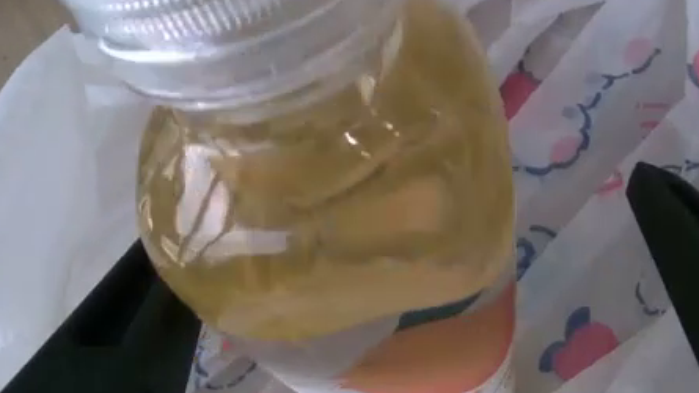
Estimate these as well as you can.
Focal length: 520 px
Seen from the camera, the surface at (680, 379) lies at a depth of 13.8 cm.
In the real scene, the surface at (680, 379) and the surface at (63, 104) are separated by 21.9 cm, point to point.
Comparing how far the surface at (43, 14) and the surface at (597, 90) are from the camera, the farther is the surface at (43, 14).
The camera is separated from the surface at (52, 22) by 41.1 cm.
Of the two, the surface at (605, 33) and the surface at (550, 319), the farther is the surface at (605, 33).
Measured from the camera, the surface at (63, 104) is 19.0 cm away.
Measured in 3D, the distance from the surface at (43, 14) to the surface at (52, 22) is 2.0 cm.
